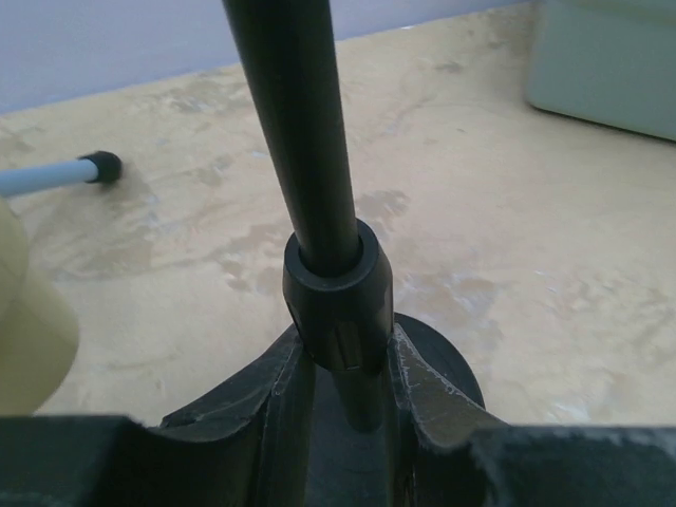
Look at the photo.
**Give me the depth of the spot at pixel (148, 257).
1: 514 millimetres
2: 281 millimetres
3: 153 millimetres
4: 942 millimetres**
2

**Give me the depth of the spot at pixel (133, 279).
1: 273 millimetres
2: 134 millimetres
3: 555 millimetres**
1

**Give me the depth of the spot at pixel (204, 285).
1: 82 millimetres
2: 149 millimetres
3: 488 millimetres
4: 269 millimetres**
4

